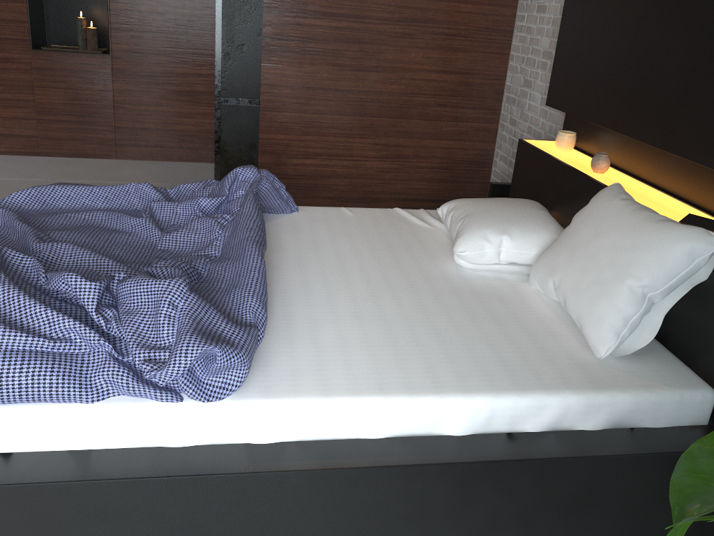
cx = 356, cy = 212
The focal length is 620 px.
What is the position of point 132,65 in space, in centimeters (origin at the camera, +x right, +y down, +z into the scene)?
(-168, -110, 463)

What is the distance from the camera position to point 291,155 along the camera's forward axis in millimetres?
3794

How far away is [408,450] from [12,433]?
2.90ft

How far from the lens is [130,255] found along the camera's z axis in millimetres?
1948

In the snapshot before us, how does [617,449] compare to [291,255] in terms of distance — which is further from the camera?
[291,255]

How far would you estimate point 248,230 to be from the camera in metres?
1.95

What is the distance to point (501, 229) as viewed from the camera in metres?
2.23

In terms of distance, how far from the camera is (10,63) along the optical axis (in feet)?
14.7

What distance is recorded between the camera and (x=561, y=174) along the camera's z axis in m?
2.56

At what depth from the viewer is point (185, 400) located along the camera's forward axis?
1411 millimetres

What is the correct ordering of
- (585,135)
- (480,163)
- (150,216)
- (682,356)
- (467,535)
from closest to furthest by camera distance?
1. (467,535)
2. (682,356)
3. (150,216)
4. (585,135)
5. (480,163)

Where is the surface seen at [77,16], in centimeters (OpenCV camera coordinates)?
(-217, -153, 478)

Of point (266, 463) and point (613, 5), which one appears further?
point (613, 5)

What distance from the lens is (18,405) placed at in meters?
1.35

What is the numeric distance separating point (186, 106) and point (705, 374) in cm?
404

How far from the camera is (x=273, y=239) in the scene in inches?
93.5

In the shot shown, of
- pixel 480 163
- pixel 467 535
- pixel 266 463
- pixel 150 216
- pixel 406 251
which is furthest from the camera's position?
pixel 480 163

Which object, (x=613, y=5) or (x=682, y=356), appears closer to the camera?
(x=682, y=356)

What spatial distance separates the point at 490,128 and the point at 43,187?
2659 millimetres

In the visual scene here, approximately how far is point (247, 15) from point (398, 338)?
2.48 metres

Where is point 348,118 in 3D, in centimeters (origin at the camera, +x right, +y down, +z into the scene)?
(-5, -58, 377)

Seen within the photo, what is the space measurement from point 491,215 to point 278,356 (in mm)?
1067

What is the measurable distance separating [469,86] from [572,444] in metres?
2.67
